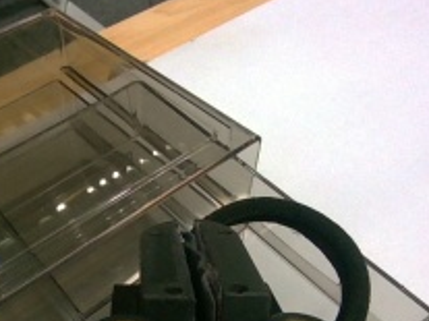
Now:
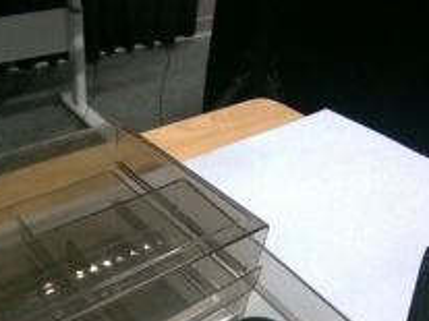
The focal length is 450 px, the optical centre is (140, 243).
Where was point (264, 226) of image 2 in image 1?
[253, 140]
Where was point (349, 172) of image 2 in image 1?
[372, 44]
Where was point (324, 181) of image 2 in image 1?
[341, 59]
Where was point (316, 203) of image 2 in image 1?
[331, 90]
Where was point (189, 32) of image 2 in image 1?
out of view
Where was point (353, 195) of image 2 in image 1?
[379, 73]
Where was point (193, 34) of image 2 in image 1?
out of view
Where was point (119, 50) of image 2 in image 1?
out of view
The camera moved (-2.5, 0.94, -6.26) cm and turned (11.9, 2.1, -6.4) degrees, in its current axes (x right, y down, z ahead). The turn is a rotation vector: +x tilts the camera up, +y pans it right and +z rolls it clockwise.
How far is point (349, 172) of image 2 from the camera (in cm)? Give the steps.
Same point in image 1: (372, 44)
Lens distortion: small
With the camera's turn undone = (372, 44) rotated by (-11.9, -2.1, 6.4) degrees = (353, 173)
Parallax in x = 353 − 349 = 4 px, too small to triangulate
Estimated depth ≈ 44.6 cm
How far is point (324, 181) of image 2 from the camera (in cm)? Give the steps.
Same point in image 1: (341, 59)
Lens distortion: small
With the camera's turn undone = (341, 59) rotated by (-11.9, -2.1, 6.4) degrees = (324, 183)
Parallax in y = 183 − 181 = 2 px, too small to triangulate
Estimated depth ≈ 43.4 cm
